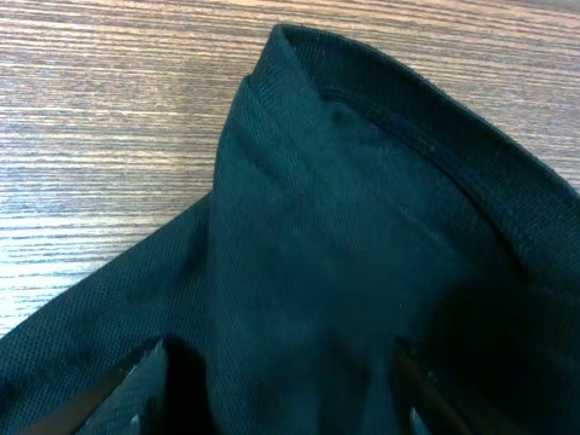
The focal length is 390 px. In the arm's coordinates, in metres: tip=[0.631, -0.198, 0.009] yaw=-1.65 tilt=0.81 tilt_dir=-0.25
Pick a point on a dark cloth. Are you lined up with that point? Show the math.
Dark cloth: pixel (383, 230)
Where the gripper would land if lowered straight down: (272, 357)
Offset right in the image ≈ 0.033 m
Offset up in the image ≈ 0.037 m
Image right, in the arm's axes = (cos(yaw), sin(yaw)) = (cos(-1.65), sin(-1.65)) = (-0.079, -0.997)
Image up, in the arm's axes = (-sin(yaw), cos(yaw)) = (0.997, -0.079)
Move = offset right · image right + offset up · image up = 0.033 · (-0.079, -0.997) + 0.037 · (0.997, -0.079) = (0.034, -0.036) m
New position = tip + move = (0.631, -0.198) + (0.034, -0.036) = (0.665, -0.234) m
Distance to move = √(0.034² + (-0.036)²) = 0.050 m
Lined up (within 0.02 m)? 0.050 ≥ 0.02, so no
